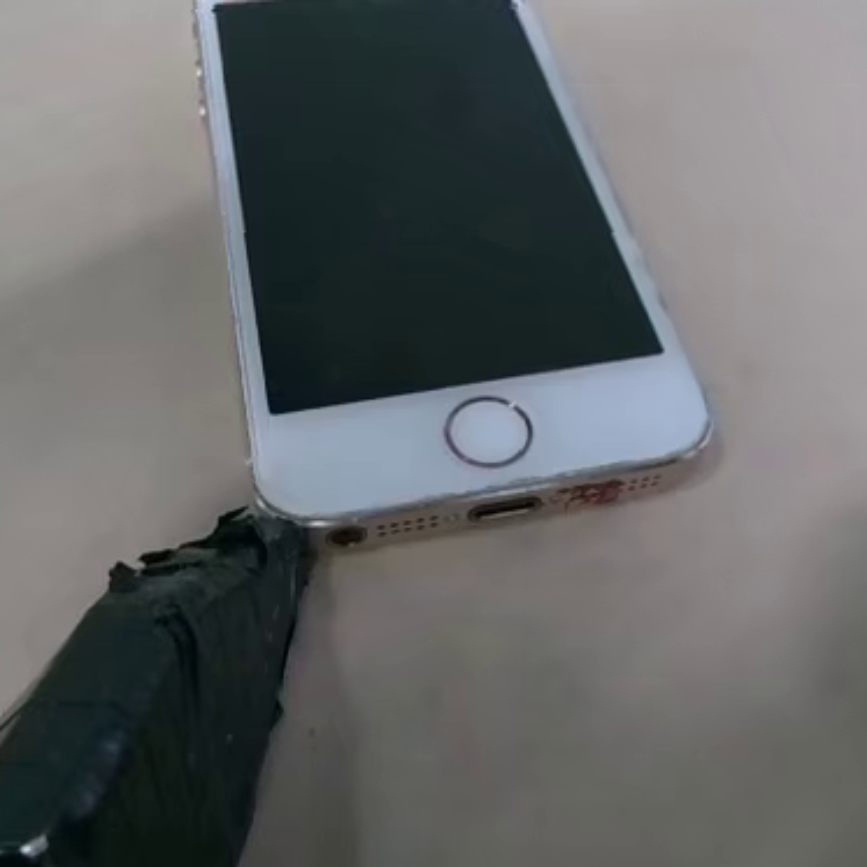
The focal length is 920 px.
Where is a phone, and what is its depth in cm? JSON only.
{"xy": [461, 352], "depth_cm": 11.2}
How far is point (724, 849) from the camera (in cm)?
9.0
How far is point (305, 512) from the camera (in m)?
0.099
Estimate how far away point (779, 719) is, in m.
0.099
